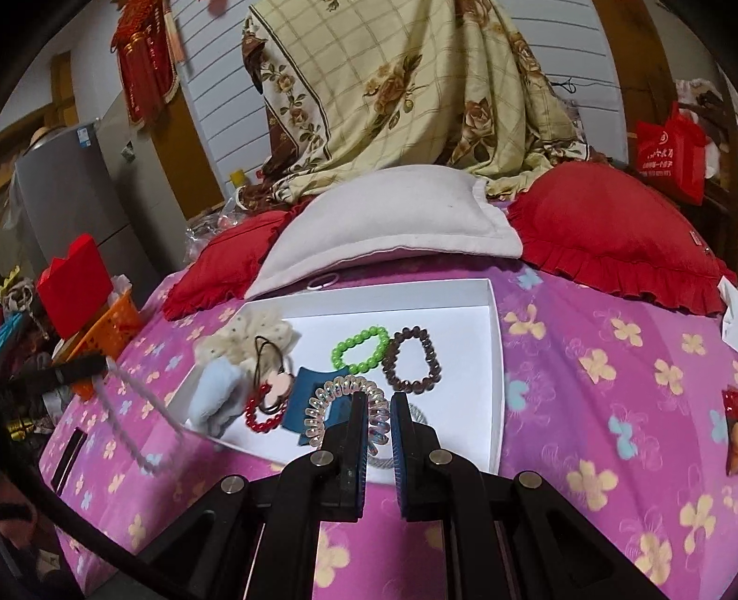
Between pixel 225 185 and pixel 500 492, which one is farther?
pixel 225 185

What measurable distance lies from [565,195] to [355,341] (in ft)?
1.132

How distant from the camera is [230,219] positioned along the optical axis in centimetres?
91.6

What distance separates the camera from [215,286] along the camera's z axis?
0.525 m

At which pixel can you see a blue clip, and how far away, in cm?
(305, 388), 22.9 cm

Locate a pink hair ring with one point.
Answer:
(324, 280)

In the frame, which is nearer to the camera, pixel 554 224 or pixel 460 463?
pixel 460 463

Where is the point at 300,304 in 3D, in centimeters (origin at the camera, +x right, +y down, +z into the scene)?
(-8.9, 0.5, 36.9)

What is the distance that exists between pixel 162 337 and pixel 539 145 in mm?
1129

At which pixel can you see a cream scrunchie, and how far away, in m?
[248,339], 0.312 m

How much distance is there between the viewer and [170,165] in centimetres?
111.8

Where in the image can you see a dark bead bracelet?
(412, 359)

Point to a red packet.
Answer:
(736, 425)

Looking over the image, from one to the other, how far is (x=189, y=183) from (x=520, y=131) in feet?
4.695

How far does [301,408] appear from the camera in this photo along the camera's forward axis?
0.214 m

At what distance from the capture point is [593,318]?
0.224m

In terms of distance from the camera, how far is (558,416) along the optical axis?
16.5 cm

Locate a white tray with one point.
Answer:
(495, 351)

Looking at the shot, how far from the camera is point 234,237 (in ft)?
1.811

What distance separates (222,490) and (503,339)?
0.249 meters

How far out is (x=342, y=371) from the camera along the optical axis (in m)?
0.260

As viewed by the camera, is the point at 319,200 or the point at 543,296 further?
the point at 319,200

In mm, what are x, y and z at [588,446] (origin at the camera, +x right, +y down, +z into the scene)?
(151, 96, 136)
